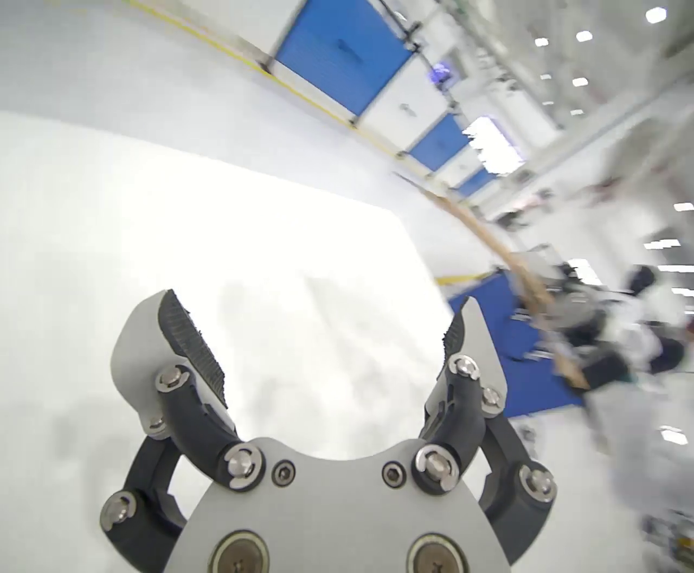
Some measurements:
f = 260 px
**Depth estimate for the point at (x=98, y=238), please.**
235 mm.

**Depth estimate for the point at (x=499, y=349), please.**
1139 mm.

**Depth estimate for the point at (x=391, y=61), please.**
2812 mm.

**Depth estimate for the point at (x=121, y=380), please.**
78 mm.

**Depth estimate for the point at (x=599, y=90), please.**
4331 mm.

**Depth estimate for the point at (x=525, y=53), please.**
4658 mm.

